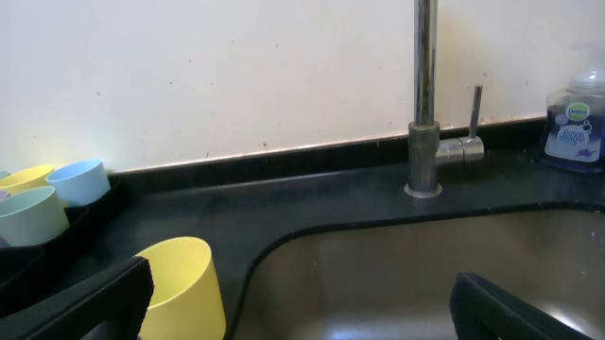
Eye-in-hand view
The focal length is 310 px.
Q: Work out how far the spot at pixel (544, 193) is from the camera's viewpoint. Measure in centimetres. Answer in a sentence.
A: Judging by eye, the spot at pixel (544, 193) is 36.8 cm from the camera.
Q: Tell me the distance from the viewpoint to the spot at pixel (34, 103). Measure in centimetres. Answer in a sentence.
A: Relative to the camera, the spot at pixel (34, 103) sits at a depth of 48.8 cm.
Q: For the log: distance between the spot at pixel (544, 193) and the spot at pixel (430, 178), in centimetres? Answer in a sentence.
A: Measured in 3D, the distance from the spot at pixel (544, 193) to the spot at pixel (430, 178) is 13.2 cm.
